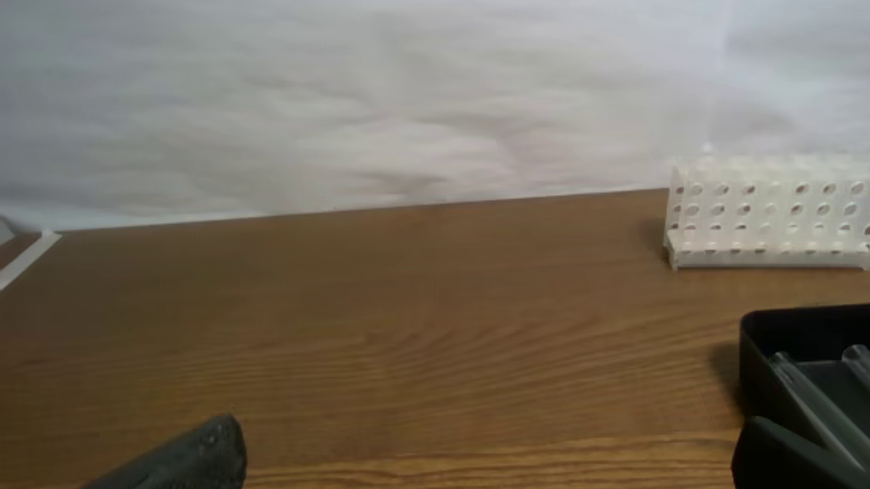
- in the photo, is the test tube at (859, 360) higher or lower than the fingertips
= higher
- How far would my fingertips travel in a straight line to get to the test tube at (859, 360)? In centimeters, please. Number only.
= 35.5
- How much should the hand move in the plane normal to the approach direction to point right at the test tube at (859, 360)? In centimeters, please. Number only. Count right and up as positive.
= 24.3, -13.8
